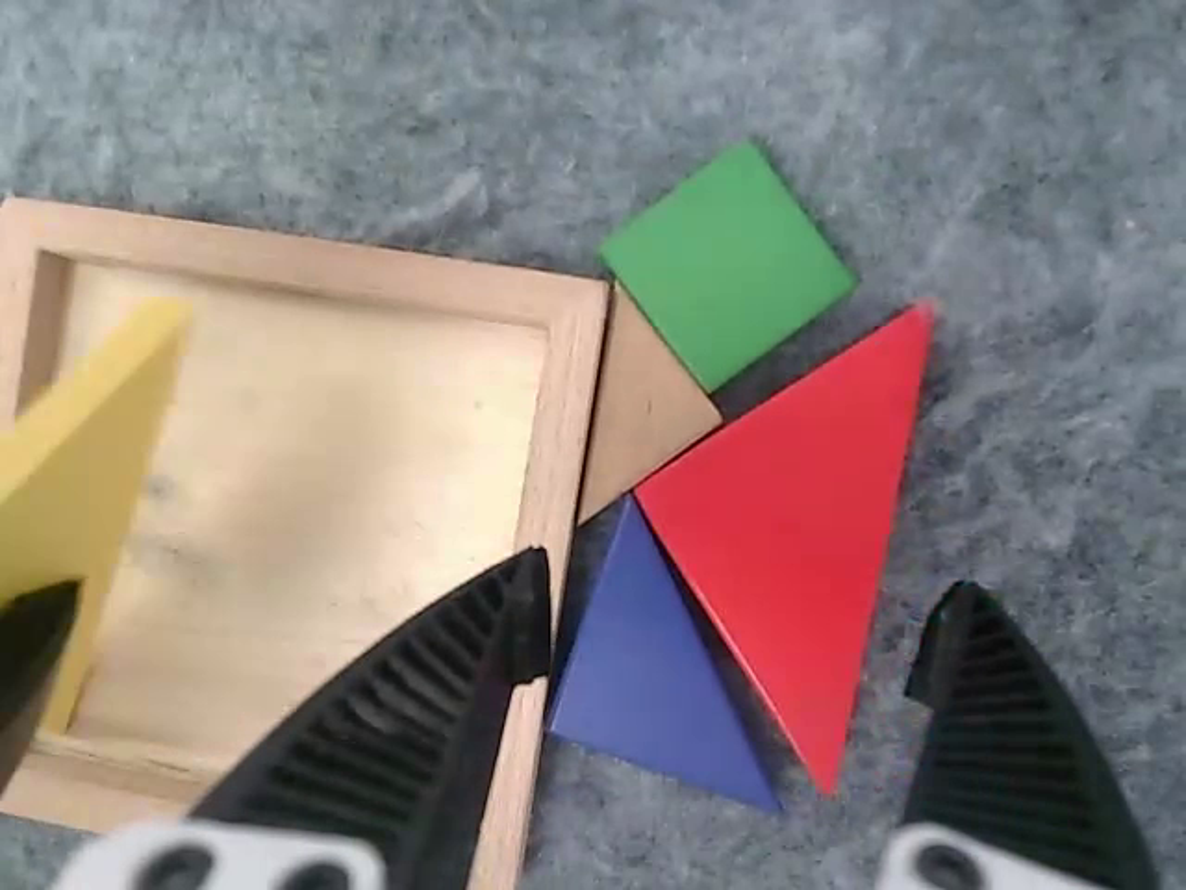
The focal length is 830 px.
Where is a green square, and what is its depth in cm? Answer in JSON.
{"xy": [727, 266], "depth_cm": 16.1}
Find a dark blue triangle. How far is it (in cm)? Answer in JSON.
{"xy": [649, 670], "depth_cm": 15.9}
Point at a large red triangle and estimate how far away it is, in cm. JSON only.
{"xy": [797, 538], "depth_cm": 15.8}
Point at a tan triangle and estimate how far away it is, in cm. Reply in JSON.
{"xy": [640, 397], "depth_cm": 16.5}
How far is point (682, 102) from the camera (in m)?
0.169
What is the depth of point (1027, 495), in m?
0.164
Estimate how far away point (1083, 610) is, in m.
0.163
